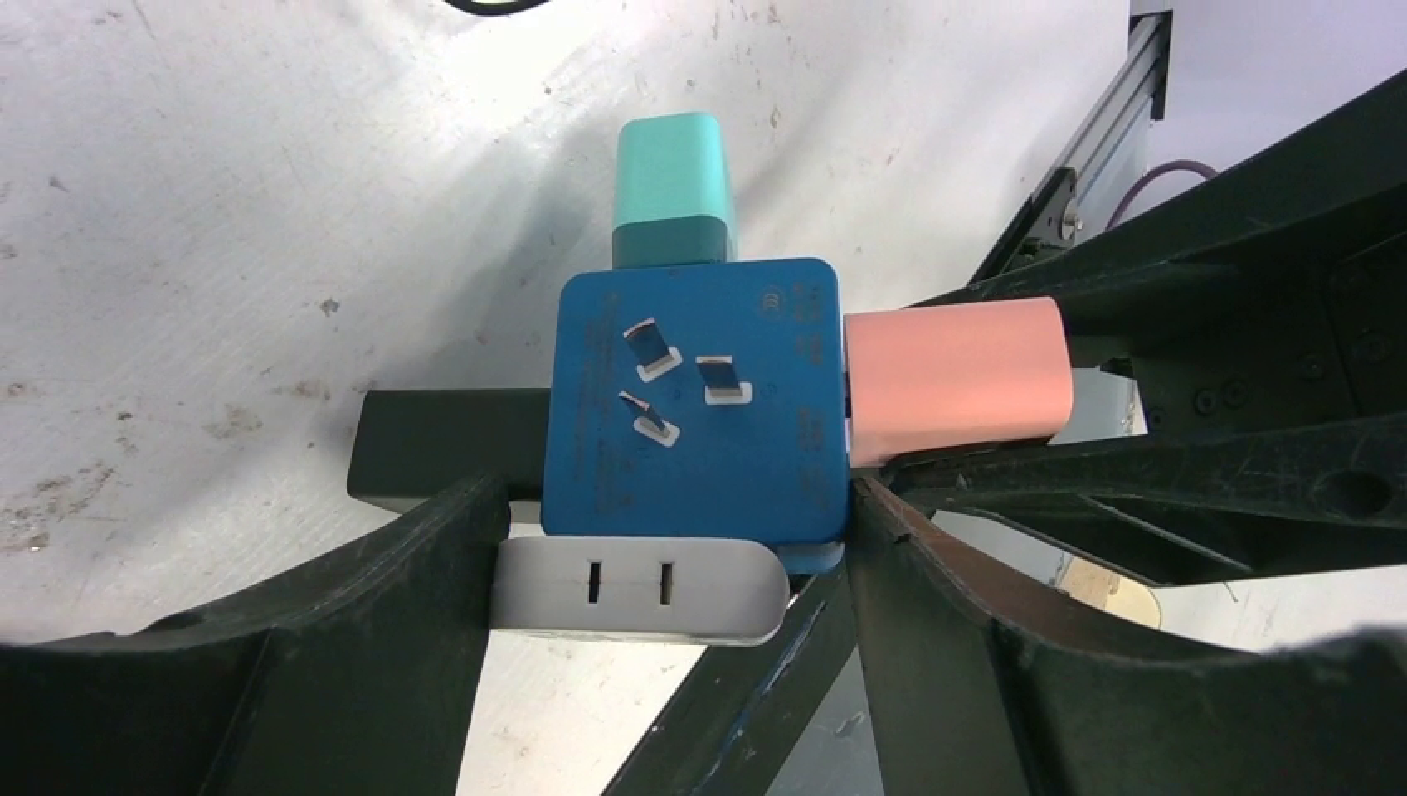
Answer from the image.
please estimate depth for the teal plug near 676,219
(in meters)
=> 0.161 meters
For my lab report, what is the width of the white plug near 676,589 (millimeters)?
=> 17 millimeters
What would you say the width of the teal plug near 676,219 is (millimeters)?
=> 26 millimeters
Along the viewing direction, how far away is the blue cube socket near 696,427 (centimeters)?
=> 14.1 centimeters
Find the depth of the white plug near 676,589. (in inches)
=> 4.9 inches
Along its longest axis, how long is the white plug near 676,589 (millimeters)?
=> 52 millimeters
